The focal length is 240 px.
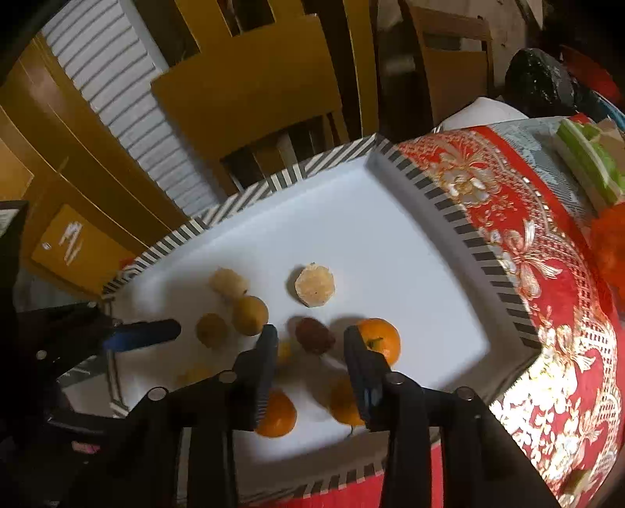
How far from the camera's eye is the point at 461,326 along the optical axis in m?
0.143

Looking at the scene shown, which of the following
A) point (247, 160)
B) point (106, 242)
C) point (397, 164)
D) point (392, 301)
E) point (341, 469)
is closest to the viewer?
point (341, 469)

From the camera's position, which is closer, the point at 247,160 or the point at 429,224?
the point at 429,224

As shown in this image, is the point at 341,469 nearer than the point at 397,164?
Yes

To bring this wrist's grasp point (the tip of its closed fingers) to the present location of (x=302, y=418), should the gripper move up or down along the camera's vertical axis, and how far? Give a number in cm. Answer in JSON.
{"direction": "down", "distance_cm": 6.5}

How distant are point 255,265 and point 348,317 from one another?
0.087 m

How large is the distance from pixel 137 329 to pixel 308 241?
0.479ft

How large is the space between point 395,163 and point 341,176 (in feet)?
0.179

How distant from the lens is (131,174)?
1.472ft

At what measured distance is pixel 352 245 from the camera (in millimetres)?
187

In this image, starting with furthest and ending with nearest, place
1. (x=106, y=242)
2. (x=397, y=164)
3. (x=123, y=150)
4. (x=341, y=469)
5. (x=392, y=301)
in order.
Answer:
(x=106, y=242)
(x=123, y=150)
(x=397, y=164)
(x=392, y=301)
(x=341, y=469)

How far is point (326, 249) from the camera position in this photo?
190mm

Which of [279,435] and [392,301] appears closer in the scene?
[279,435]

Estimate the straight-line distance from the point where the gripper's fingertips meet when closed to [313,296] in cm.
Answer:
3.7

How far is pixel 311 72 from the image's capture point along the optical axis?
402mm

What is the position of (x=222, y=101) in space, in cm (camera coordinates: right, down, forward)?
(-18.4, -36.0, 39.7)

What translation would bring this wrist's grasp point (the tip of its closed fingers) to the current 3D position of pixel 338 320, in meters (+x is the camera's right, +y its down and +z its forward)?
(0.020, -0.001, 0.036)

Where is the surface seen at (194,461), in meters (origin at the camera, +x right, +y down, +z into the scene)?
(-0.028, 0.048, 0.040)

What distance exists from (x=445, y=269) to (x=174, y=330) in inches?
8.04

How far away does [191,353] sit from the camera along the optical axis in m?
0.177

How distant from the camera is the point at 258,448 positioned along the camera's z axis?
13.6 cm

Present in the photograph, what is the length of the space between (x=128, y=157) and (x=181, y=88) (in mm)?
220

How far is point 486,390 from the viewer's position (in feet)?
0.353

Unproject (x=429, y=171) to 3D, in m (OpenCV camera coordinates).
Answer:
(0.122, -0.099, 0.206)

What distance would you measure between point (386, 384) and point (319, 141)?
0.717 metres

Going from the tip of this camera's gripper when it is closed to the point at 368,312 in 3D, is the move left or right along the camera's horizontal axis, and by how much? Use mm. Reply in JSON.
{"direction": "right", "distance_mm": 41}

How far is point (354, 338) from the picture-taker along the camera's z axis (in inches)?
4.08
